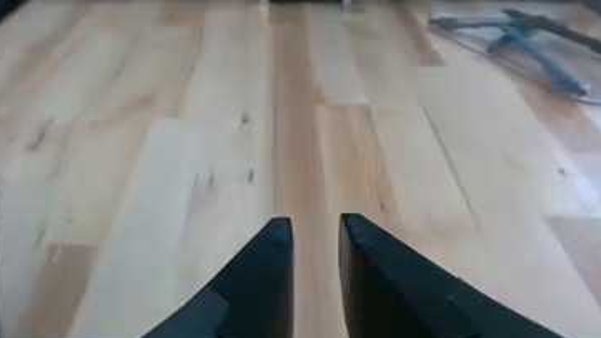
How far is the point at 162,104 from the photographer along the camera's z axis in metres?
0.46

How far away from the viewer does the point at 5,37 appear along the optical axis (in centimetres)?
57.4

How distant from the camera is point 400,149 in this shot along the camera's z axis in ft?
1.35

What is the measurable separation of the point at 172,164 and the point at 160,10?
0.35 meters

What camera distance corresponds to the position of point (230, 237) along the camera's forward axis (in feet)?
1.05

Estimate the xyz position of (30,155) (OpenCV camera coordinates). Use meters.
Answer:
(-0.198, -0.010, 0.381)

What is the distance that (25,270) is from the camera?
29.0 centimetres

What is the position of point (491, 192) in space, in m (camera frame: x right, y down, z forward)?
(0.127, 0.015, 0.368)

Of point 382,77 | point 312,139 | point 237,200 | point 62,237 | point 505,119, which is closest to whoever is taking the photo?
point 62,237

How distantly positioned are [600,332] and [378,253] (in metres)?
0.24

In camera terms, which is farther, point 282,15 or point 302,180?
point 282,15

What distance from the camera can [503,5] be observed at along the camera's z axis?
0.61 metres

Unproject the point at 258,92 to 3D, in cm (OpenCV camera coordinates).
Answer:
(-3.8, -6.9, 48.0)

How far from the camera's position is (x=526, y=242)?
0.33 meters

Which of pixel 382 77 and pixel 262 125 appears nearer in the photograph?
pixel 262 125

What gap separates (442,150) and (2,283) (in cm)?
30.5

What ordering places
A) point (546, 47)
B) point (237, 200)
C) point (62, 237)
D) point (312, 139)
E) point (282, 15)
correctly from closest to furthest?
point (62, 237) → point (237, 200) → point (312, 139) → point (546, 47) → point (282, 15)

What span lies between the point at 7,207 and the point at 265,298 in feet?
1.05

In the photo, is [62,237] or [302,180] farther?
[302,180]

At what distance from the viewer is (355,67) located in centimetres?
53.3

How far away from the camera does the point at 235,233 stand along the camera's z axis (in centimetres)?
32.3

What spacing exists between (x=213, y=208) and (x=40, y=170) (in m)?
0.13

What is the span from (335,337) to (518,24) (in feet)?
1.58
